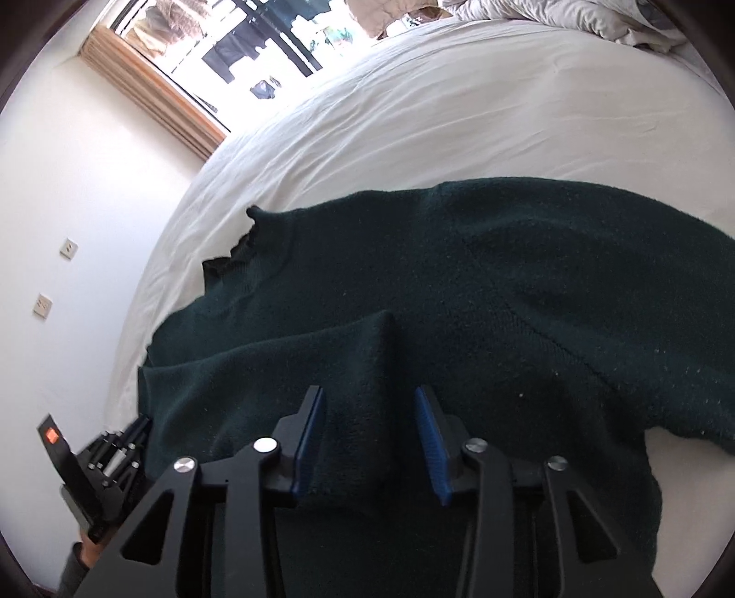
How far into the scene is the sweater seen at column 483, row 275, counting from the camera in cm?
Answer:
12.9
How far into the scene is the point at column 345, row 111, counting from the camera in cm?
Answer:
40.8
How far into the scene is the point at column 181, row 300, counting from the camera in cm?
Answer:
39.5
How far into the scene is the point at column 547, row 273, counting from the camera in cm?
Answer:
11.0
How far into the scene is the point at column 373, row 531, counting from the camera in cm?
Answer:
9.9
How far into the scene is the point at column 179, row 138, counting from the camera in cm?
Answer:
157.1
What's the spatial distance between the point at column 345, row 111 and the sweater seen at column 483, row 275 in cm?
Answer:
46.3
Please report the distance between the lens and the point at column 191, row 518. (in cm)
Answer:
4.5
